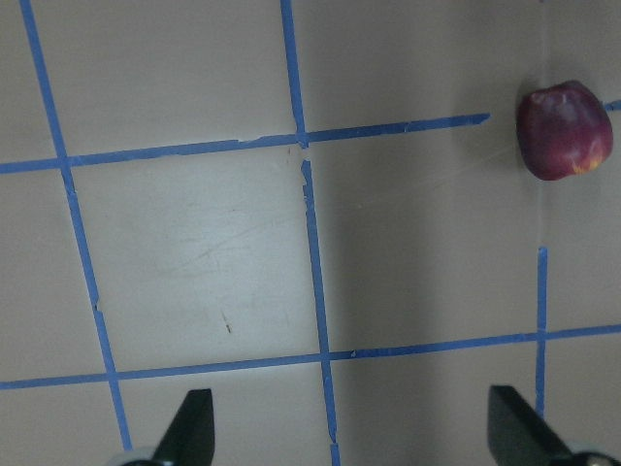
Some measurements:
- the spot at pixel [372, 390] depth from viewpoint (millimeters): 511
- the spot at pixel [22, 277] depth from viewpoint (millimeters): 475
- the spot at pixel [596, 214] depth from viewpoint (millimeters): 463
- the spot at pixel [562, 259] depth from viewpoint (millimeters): 475
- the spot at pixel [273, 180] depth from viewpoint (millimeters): 453
